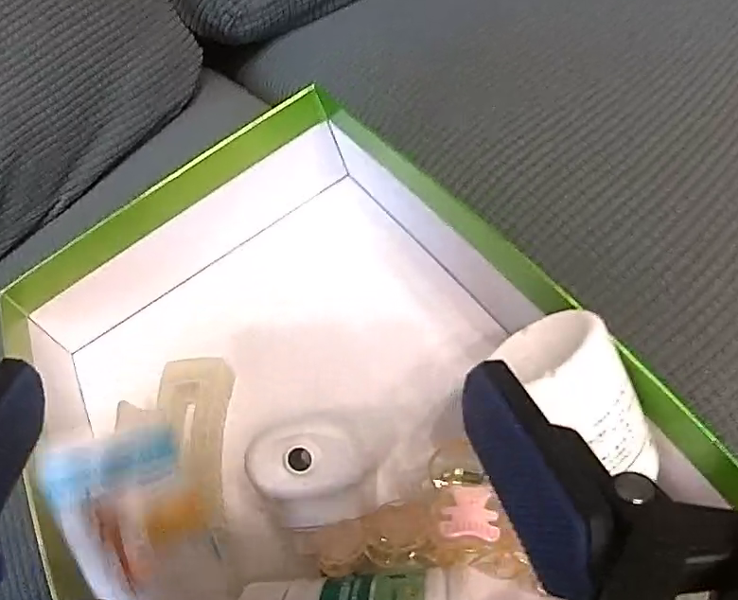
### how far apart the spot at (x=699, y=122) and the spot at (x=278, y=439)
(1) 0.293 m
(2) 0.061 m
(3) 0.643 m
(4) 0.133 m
(1) 0.293 m

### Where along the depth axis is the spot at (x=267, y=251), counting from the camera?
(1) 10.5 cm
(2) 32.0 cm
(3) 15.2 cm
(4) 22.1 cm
(2) 32.0 cm

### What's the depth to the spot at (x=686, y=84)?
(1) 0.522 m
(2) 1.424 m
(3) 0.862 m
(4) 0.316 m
(4) 0.316 m

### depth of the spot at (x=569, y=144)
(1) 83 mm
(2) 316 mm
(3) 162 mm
(2) 316 mm

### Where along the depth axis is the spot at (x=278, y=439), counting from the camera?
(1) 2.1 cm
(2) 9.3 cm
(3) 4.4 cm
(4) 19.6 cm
(4) 19.6 cm

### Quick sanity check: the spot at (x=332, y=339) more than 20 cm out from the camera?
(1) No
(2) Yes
(2) Yes

